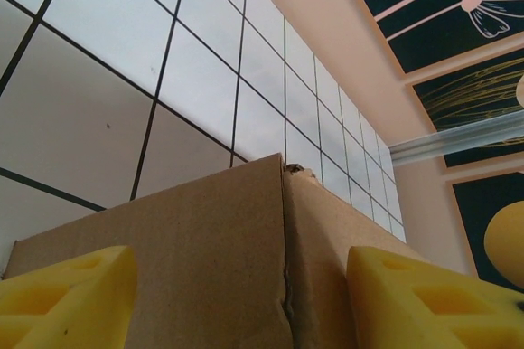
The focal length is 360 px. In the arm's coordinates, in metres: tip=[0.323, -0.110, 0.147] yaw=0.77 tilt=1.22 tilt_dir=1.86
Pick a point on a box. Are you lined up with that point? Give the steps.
Box: at (241, 247)
Going straight down, the gripper lands at: (238, 264)
Offset right in the image ≈ 0.005 m
Offset up in the image ≈ 0.005 m
Image right, in the arm's axes = (cos(yaw), sin(yaw)) = (cos(0.77), sin(0.77)) = (0.718, 0.696)
Image up, in the arm's axes = (-sin(yaw), cos(yaw)) = (-0.696, 0.718)
Move = offset right × image right + offset up × image up = 0.005 × (0.718, 0.696) + 0.005 × (-0.696, 0.718) = (0.000, 0.007) m
New position = tip + move = (0.323, -0.110) + (0.000, 0.007) = (0.323, -0.103) m
Distance to move = √(0.000² + 0.007²) = 0.007 m
Lined up (within 0.02 m)? 0.007 < 0.02, so yes
